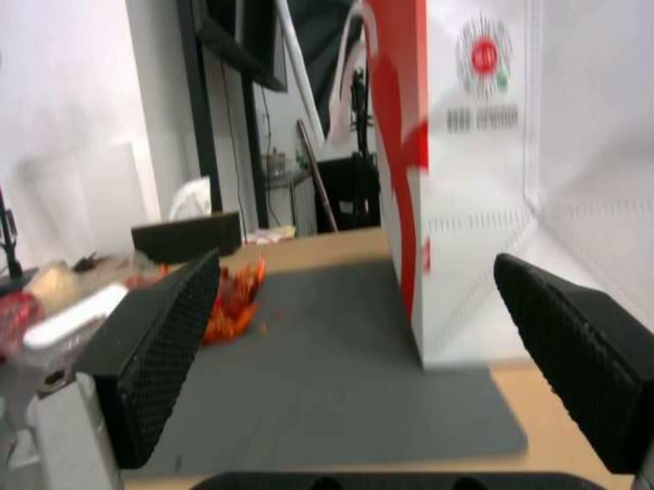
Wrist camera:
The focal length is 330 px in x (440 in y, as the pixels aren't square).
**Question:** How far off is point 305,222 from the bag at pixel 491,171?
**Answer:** ~211.4 cm.

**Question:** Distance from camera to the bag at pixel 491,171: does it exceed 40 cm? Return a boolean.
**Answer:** False

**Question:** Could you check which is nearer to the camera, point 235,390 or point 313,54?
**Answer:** Point 235,390.

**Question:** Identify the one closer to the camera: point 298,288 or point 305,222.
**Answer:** Point 298,288.

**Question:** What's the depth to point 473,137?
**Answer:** ~25.6 cm.

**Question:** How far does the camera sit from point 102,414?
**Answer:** ~6.6 cm.

